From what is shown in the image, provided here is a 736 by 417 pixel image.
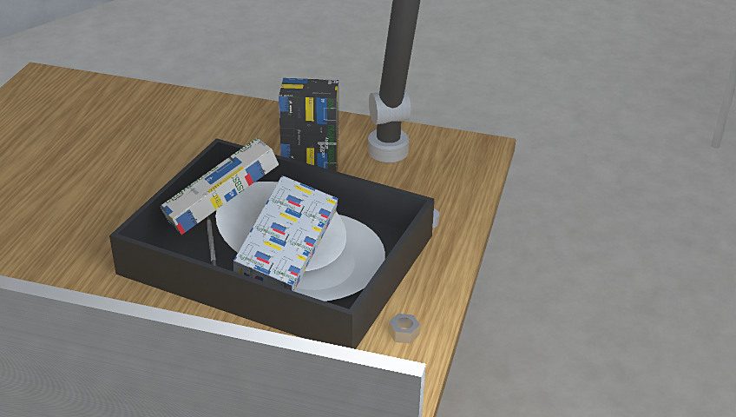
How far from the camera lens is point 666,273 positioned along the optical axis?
8.557ft

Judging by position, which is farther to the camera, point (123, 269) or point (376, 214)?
point (376, 214)

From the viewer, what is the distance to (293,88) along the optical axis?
1685 mm

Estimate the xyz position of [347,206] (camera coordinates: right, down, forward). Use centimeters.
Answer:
(-3.4, -0.4, 166.4)

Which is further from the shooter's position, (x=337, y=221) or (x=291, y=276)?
(x=337, y=221)

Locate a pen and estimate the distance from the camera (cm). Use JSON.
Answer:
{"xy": [211, 241], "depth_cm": 159.5}

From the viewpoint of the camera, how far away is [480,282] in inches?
101.02

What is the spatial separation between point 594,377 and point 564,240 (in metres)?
0.51

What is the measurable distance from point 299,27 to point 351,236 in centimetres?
223.6

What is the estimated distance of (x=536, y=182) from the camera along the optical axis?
293.3 cm

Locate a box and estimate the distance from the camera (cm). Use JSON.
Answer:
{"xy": [310, 121], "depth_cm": 168.6}

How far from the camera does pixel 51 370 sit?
122.7cm

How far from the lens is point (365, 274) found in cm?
152.8

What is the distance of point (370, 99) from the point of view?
1773mm

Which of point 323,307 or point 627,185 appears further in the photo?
point 627,185

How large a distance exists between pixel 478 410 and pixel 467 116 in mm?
1246

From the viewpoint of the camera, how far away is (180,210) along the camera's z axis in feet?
5.00

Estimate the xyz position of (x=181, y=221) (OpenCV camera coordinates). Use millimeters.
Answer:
(-282, 20, 1528)

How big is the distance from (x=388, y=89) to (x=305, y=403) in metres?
0.72
